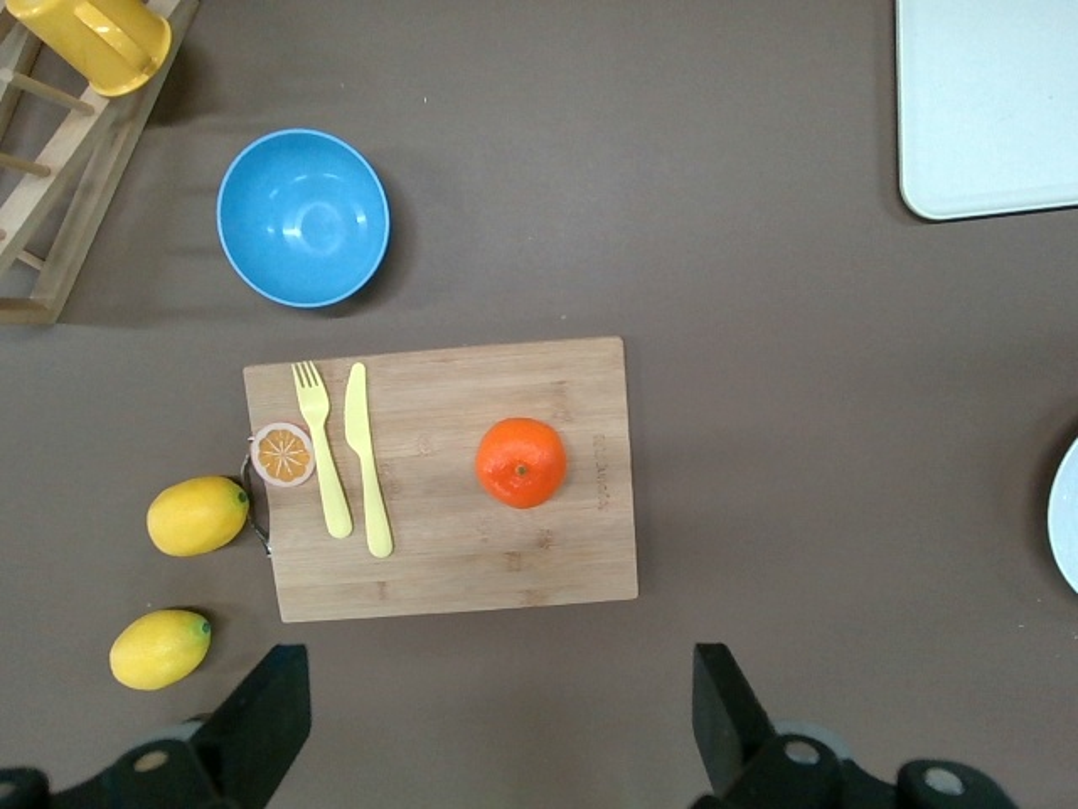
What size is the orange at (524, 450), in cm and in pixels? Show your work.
Real size ≈ 7.3 cm
Edges: (507, 504), (535, 419)
Apparent size = √((535 - 507)² + (504 - 419)²) = 89 px
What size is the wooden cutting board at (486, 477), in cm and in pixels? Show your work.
Real size ≈ 32.5 cm
Edges: (266, 493), (631, 467)
Apparent size = √((631 - 266)² + (493 - 467)²) = 366 px
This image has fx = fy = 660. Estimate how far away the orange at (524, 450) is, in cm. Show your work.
Depth = focal length · real size / apparent size = 660 · 7.3 / 89 = 54.1 cm
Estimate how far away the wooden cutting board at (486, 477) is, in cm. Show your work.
Depth = focal length · real size / apparent size = 660 · 32.5 / 366 = 58.6 cm
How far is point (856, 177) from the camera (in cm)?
55.2
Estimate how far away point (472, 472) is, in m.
0.577
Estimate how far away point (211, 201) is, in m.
0.556
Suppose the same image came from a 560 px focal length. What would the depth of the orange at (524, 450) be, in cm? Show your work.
Depth = focal length · real size / apparent size = 560 · 7.3 / 89 = 45.9 cm
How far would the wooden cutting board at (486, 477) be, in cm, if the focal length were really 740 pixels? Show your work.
Depth = focal length · real size / apparent size = 740 · 32.5 / 366 = 65.7 cm
